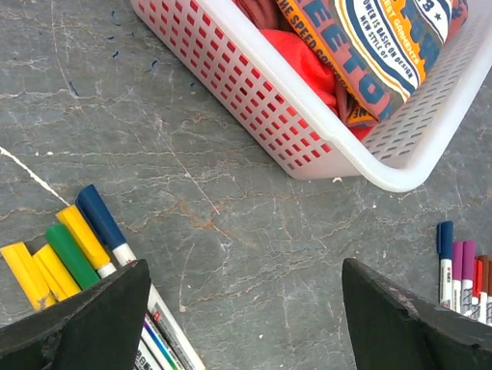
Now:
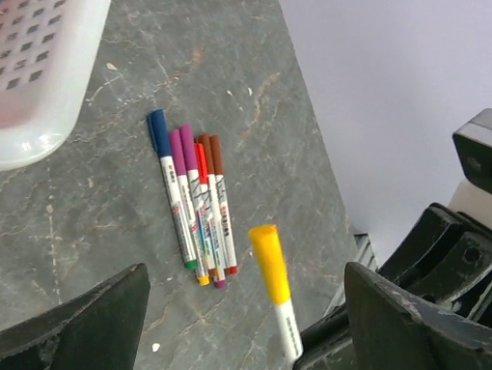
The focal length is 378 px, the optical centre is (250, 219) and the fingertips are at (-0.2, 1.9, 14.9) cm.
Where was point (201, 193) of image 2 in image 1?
[470, 304]
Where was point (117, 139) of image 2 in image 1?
[411, 232]
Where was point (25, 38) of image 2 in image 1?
[398, 135]
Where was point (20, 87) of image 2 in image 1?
[392, 157]
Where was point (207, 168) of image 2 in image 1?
[482, 285]
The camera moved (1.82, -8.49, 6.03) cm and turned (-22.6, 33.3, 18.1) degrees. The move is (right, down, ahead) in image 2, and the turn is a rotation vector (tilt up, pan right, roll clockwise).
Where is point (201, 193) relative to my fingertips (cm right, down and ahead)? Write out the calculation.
Match in image 1: (470, 304)
Lens distortion: small
Without the rotation = (470, 304) rotated by (22.6, -33.3, -18.1) degrees = (222, 119)
Shift in y = 119 - 193 = -74 px
Pixels from centre = 119 - 219 = -100 px
Depth = (focal length · move down - pixels from centre · move ahead) / shift = (378 · (-8.49) - (-100) · 6.03) / (-74) = (-3209.22 - (-603)) / (-74) = -2606.22 / (-74) = 35.2 cm
Right of the camera = (x - centre x) · depth / focal length = (201 - 250) · 35.2 / 378 = -4.6 cm
Down from the camera = (y - centre y) · depth / focal length = (193 - 219) · 35.2 / 378 = -2.4 cm
From the fingertips = (right, down, depth) - fingertips = (-4.6, -2.4, 35.2) - (-0.2, 1.9, 14.9) = (-4.4, -4.3, 20.3) cm
Is that point where the fingertips would close? no
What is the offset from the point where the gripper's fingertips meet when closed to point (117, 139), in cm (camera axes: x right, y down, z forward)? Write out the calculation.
Match in image 1: (411, 232)
Lens distortion: small
Without the rotation = (411, 232) rotated by (22.6, -33.3, -18.1) degrees = (157, 62)
Shift in y = 62 - 139 = -77 px
Pixels from centre = 62 - 219 = -157 px
Depth = (focal length · move down - pixels from centre · move ahead) / shift = (378 · (-8.49) - (-157) · 6.03) / (-77) = (-3209.22 - (-946.71)) / (-77) = -2262.51 / (-77) = 29.4 cm
Right of the camera = (x - centre x) · depth / focal length = (117 - 250) · 29.4 / 378 = -10.3 cm
Down from the camera = (y - centre y) · depth / focal length = (139 - 219) · 29.4 / 378 = -6.2 cm
From the fingertips = (right, down, depth) - fingertips = (-10.3, -6.2, 29.4) - (-0.2, 1.9, 14.9) = (-10.1, -8.1, 14.5) cm
Is that point where the fingertips would close? no
